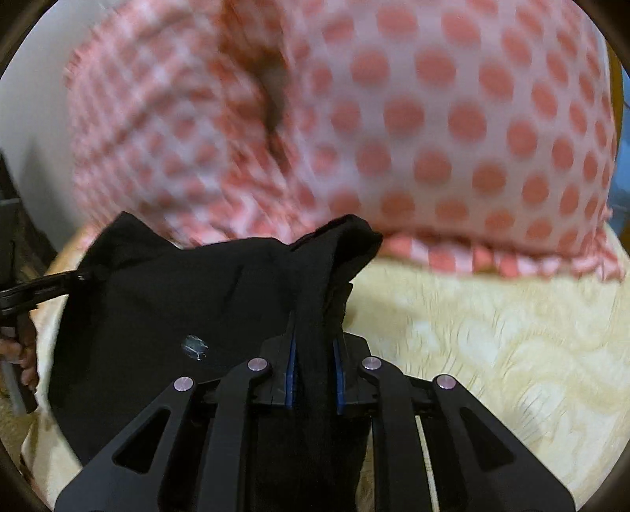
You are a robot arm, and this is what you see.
Ranking the bedspread at (512, 355) and the point at (183, 187) by depth, the farther comes out as the point at (183, 187).
Measured in 3D, the distance from the bedspread at (512, 355) to the point at (241, 390) is 0.171 metres.
From the look of it, the point at (451, 333) is 0.145 metres from the camera.
The estimated depth of the point at (478, 84) from the camera is 0.104 metres.
